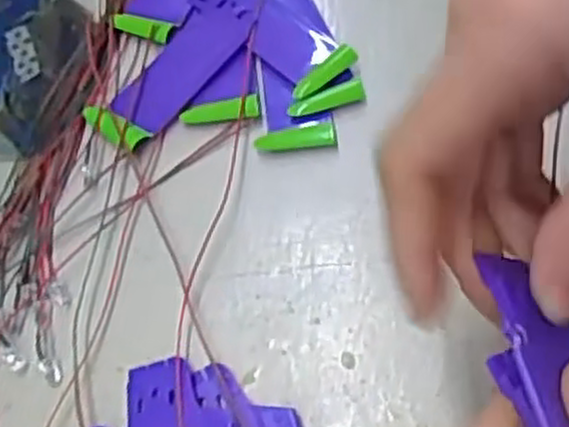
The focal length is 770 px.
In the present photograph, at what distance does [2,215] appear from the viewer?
0.315 metres

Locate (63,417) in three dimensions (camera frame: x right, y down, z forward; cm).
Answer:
(-7.1, 6.8, 28.1)

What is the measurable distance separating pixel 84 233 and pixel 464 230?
0.167 meters

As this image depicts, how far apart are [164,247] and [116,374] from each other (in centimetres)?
4.8

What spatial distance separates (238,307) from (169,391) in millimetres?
37

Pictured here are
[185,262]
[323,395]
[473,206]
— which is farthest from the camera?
[185,262]

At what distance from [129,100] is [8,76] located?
44mm

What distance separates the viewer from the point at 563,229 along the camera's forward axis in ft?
0.569

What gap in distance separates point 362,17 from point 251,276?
12.8cm

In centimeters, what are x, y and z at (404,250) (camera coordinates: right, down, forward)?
(2.9, 0.9, 18.0)

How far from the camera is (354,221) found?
0.296m

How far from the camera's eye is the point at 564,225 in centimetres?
17.3

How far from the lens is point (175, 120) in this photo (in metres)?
0.325

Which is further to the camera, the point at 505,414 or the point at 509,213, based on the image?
the point at 509,213

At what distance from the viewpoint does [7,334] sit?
297 millimetres

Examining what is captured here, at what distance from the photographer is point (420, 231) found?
177mm

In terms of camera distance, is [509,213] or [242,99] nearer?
[509,213]

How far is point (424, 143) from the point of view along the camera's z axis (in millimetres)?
167

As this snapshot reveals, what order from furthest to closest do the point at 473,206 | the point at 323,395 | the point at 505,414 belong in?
the point at 323,395, the point at 473,206, the point at 505,414

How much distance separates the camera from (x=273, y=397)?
10.73 inches

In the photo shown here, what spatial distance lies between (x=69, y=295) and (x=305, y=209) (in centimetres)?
9.0

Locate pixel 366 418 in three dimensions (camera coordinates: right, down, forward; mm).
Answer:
(29, 70, 263)
